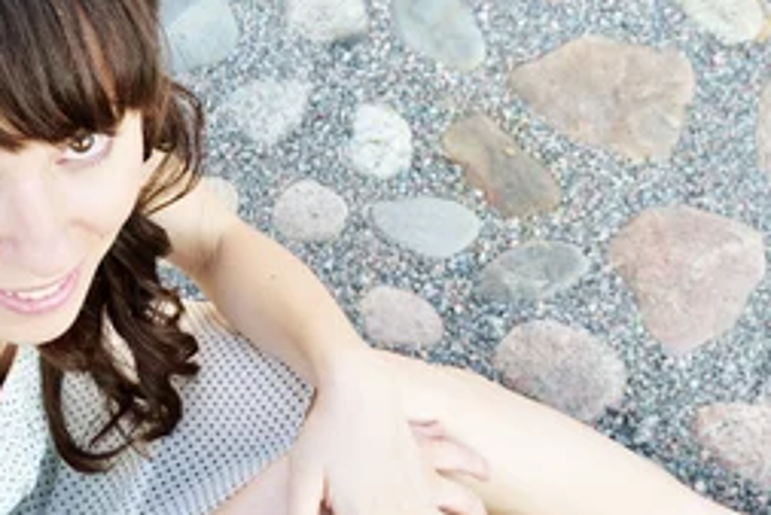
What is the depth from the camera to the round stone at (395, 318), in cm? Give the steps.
Opposite edges: (359, 320), (443, 320)
Real span across the view ~ 12.3 cm
Apparent span = 443 - 359 = 84 px
Focal length ~ 1780 px
Depth = focal length * real span / apparent span = 1780 * 12.3 / 84 = 260.6 cm
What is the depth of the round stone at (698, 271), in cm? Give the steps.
Opposite edges: (610, 261), (766, 261)
Real span across the view ~ 23.1 cm
Apparent span = 766 - 610 = 156 px
Depth = focal length * real span / apparent span = 1780 * 23.1 / 156 = 263.6 cm
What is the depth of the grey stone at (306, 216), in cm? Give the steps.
Opposite edges: (272, 212), (349, 212)
Real span across the view ~ 11.5 cm
Apparent span = 349 - 272 = 77 px
Depth = focal length * real span / apparent span = 1780 * 11.5 / 77 = 265.8 cm
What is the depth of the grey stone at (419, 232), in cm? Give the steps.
Opposite edges: (369, 210), (477, 237)
Real span across the view ~ 16.7 cm
Apparent span = sqrt((477 - 369)**2 + (237 - 210)**2) = 111 px
Depth = focal length * real span / apparent span = 1780 * 16.7 / 111 = 267.8 cm
